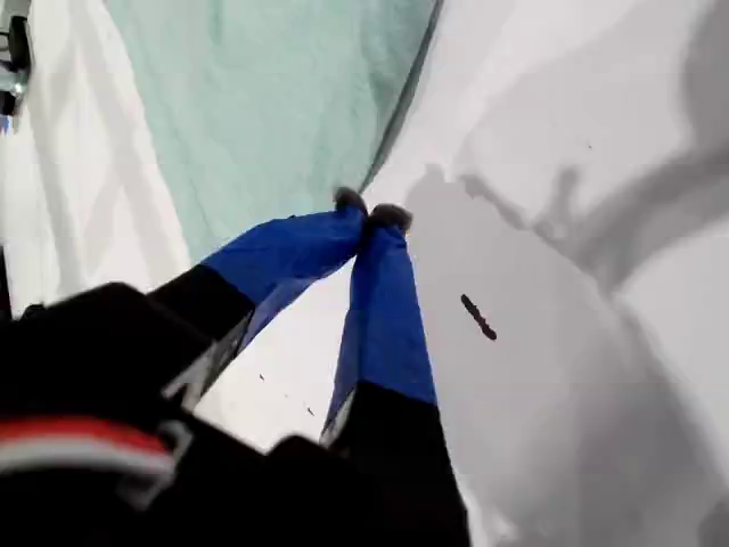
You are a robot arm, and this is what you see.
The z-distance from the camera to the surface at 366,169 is 8.5 in.
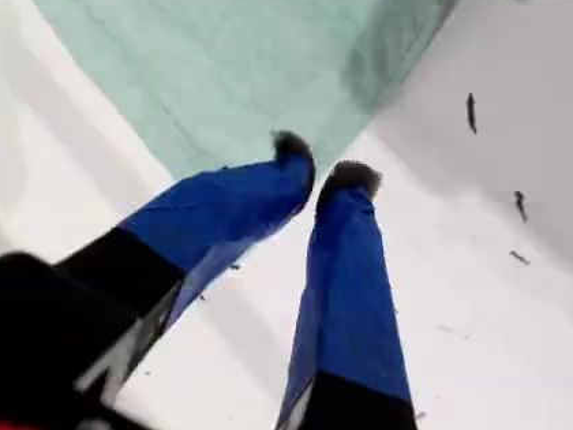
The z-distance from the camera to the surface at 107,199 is 14.4 in.
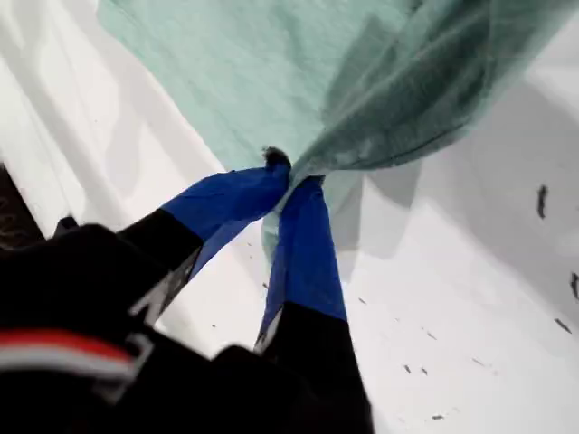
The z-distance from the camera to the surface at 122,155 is 15.9 in.
